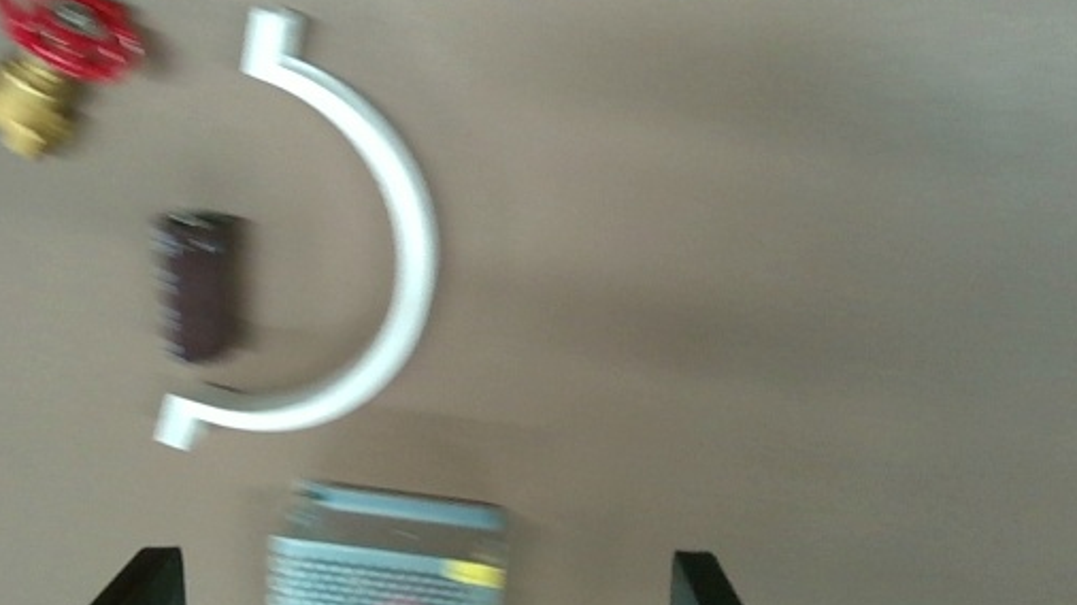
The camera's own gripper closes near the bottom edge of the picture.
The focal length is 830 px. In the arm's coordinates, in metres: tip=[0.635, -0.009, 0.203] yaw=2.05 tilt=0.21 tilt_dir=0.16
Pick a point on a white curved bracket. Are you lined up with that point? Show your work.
White curved bracket: at (271, 52)
Where the gripper would land: (486, 291)
Error right in the picture ≈ -0.080 m
Error up in the picture ≈ 0.104 m
Picture right, in the arm's axes = (cos(yaw), sin(yaw)) = (cos(2.05), sin(2.05)) = (-0.461, 0.887)
Picture up, in the arm's axes = (-sin(yaw), cos(yaw)) = (-0.887, -0.461)
Move = error right × picture right + error up × picture up = -0.080 × (-0.461, 0.887) + 0.104 × (-0.887, -0.461) = (-0.055, -0.119) m
New position = tip + move = (0.635, -0.009) + (-0.055, -0.119) = (0.580, -0.128) m
Distance to move = √((-0.055)² + (-0.119)²) = 0.131 m
Lined up (within 0.02 m)? 0.131 ≥ 0.02, so no
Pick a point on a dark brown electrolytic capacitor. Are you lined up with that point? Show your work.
Dark brown electrolytic capacitor: at (196, 241)
Where the gripper would land: (486, 291)
Error right in the picture ≈ -0.120 m
Error up in the picture ≈ 0.027 m
Picture right, in the arm's axes = (cos(yaw), sin(yaw)) = (cos(2.05), sin(2.05)) = (-0.461, 0.887)
Picture up, in the arm's axes = (-sin(yaw), cos(yaw)) = (-0.887, -0.461)
Move = error right × picture right + error up × picture up = -0.120 × (-0.461, 0.887) + 0.027 × (-0.887, -0.461) = (0.031, -0.119) m
New position = tip + move = (0.635, -0.009) + (0.031, -0.119) = (0.666, -0.128) m
Distance to move = √(0.031² + (-0.119)²) = 0.123 m
Lined up (within 0.02 m)? 0.123 ≥ 0.02, so no
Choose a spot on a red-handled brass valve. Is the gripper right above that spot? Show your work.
Red-handled brass valve: at (73, 35)
Where the gripper would land: (486, 291)
Error right in the picture ≈ -0.149 m
Error up in the picture ≈ 0.111 m
Picture right, in the arm's axes = (cos(yaw), sin(yaw)) = (cos(2.05), sin(2.05)) = (-0.461, 0.887)
Picture up, in the arm's axes = (-sin(yaw), cos(yaw)) = (-0.887, -0.461)
Move = error right × picture right + error up × picture up = -0.149 × (-0.461, 0.887) + 0.111 × (-0.887, -0.461) = (-0.030, -0.183) m
New position = tip + move = (0.635, -0.009) + (-0.030, -0.183) = (0.605, -0.192) m
Distance to move = √((-0.030)² + (-0.183)²) = 0.185 m
Lined up (within 0.02 m)? 0.185 ≥ 0.02, so no
